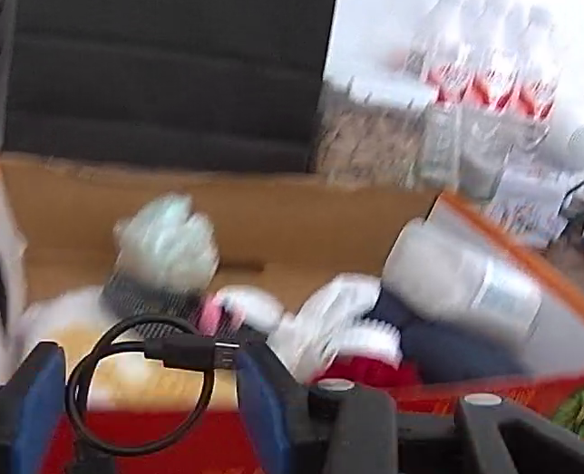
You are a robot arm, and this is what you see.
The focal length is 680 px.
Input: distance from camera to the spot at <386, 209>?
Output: Maybe 500 millimetres.
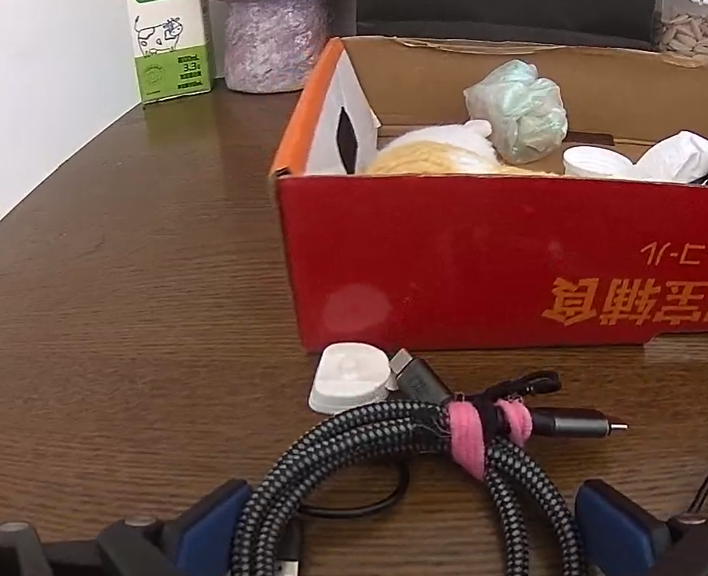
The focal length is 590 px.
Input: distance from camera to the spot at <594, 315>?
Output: Maybe 197 millimetres.
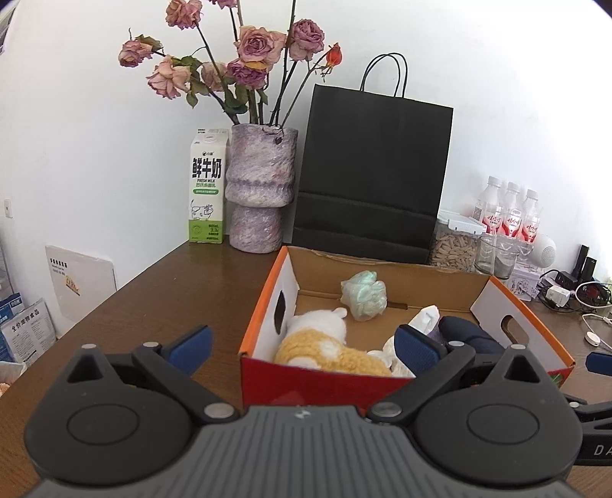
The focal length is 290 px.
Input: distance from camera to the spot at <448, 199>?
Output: Maybe 571 millimetres.
